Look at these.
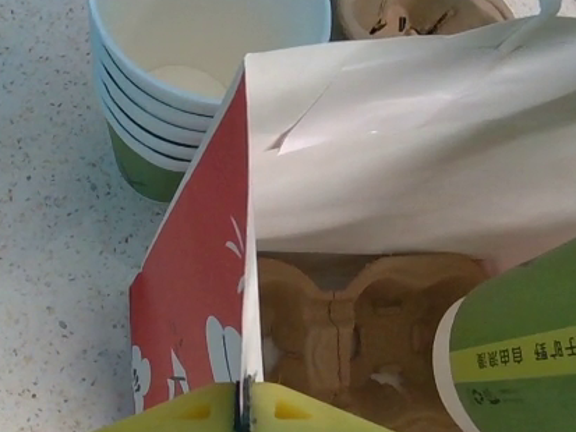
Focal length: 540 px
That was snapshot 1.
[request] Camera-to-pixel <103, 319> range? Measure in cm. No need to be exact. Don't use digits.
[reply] thirty-one centimetres
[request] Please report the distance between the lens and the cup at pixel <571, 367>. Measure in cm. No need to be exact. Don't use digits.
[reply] fourteen centimetres
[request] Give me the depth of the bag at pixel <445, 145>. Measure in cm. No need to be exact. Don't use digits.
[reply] eighteen centimetres
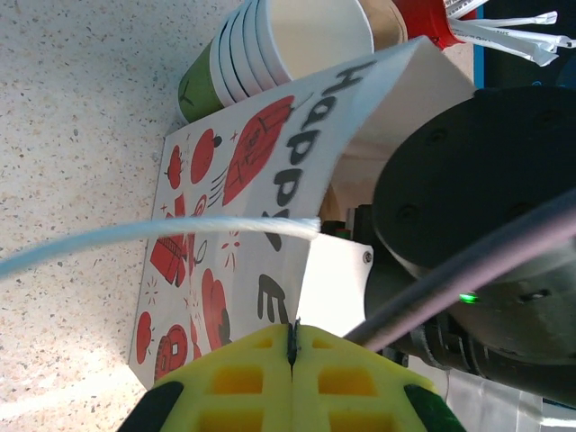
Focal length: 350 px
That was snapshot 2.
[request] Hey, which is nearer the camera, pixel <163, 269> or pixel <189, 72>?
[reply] pixel <163, 269>
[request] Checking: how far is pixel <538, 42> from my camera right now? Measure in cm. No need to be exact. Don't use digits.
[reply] forty-one centimetres
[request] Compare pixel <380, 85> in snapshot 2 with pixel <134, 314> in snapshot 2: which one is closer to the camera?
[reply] pixel <380, 85> in snapshot 2
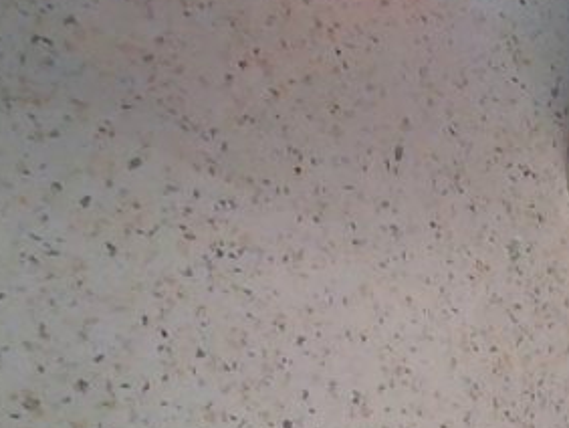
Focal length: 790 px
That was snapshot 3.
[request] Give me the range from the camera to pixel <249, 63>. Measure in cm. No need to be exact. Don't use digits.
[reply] twenty-seven centimetres
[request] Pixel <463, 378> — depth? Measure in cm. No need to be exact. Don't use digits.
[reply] twenty-nine centimetres
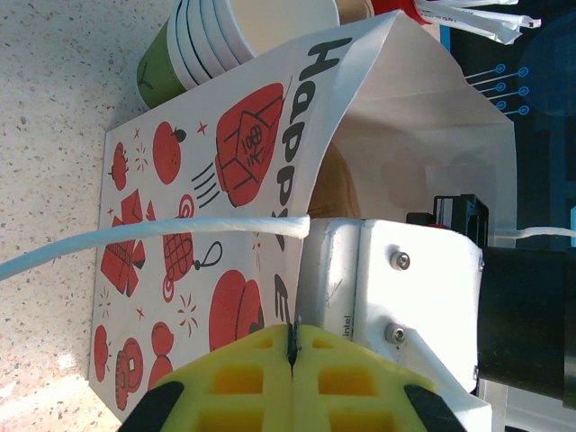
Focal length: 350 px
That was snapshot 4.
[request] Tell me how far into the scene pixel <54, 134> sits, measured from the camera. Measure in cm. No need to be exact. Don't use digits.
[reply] twenty-seven centimetres
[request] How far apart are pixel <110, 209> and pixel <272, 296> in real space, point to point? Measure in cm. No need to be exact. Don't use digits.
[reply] twenty centimetres
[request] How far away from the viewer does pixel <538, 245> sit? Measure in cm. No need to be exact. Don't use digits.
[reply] sixty-seven centimetres
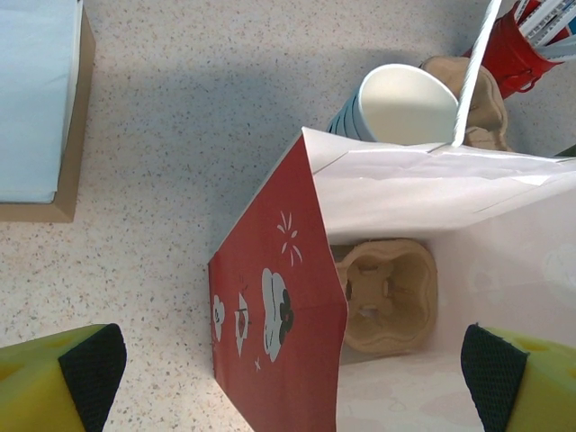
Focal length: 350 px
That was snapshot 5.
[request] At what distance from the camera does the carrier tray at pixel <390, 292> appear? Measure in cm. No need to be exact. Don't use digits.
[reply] thirty-eight centimetres
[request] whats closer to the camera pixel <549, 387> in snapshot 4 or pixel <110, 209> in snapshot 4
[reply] pixel <549, 387> in snapshot 4
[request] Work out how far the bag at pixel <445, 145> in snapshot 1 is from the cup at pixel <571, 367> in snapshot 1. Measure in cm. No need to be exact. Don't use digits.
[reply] seven centimetres
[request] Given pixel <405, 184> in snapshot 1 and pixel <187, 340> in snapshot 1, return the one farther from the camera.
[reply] pixel <405, 184> in snapshot 1
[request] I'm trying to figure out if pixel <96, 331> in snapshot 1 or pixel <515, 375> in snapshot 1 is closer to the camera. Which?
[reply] pixel <515, 375> in snapshot 1
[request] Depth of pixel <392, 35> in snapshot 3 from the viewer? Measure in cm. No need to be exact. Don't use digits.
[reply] twenty-nine centimetres
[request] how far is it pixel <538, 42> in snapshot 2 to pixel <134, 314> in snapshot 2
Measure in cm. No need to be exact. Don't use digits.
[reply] fifty-three centimetres
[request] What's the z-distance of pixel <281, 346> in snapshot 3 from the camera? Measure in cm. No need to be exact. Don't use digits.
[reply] twenty-six centimetres
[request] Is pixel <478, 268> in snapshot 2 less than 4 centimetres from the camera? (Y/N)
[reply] N
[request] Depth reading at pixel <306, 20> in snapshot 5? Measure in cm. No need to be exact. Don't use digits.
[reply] forty-eight centimetres
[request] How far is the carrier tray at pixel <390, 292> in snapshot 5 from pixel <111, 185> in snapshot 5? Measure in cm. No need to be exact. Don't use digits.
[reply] thirty-one centimetres
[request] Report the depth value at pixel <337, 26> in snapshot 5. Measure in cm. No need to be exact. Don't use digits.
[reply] forty-nine centimetres
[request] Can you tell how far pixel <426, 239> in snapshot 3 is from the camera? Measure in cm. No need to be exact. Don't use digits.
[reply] twenty-nine centimetres
